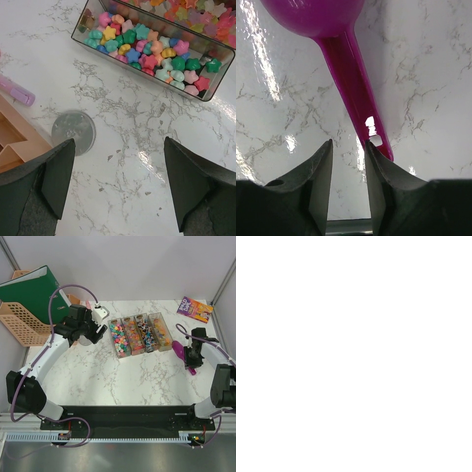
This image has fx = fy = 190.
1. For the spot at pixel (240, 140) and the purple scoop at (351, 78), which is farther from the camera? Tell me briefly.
Probably the spot at pixel (240, 140).
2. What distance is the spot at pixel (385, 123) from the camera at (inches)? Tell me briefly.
Close to 7.1 inches.
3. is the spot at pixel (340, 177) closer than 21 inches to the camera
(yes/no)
Yes.
